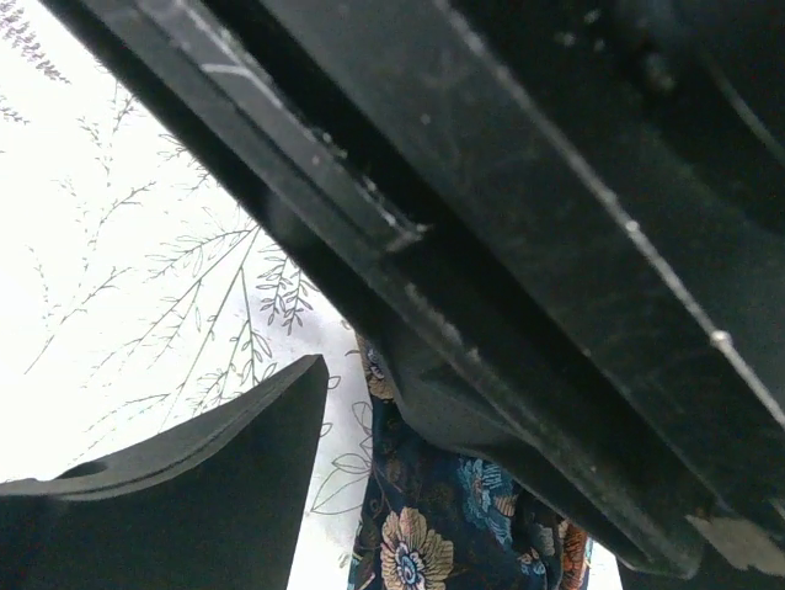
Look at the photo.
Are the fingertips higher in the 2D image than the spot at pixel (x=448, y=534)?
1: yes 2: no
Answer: 1
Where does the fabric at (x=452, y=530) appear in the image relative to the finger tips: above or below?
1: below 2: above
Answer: 1
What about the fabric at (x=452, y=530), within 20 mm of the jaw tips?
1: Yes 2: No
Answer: 2
